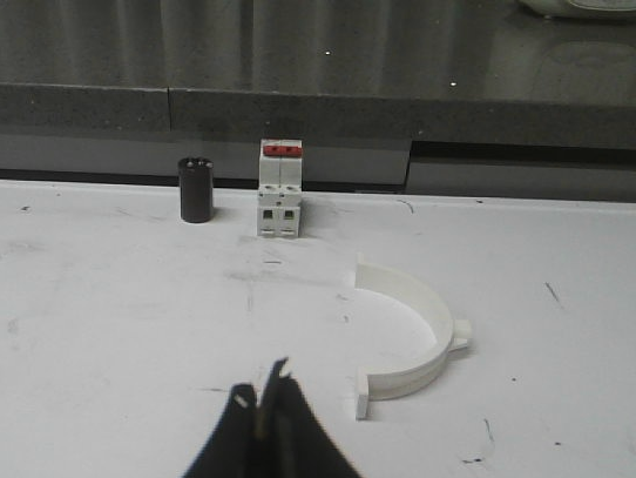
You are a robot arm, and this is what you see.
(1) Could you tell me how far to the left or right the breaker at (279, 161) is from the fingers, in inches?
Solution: right by 0.5 in
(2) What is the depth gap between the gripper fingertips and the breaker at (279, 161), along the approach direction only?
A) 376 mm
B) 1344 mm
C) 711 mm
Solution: A) 376 mm
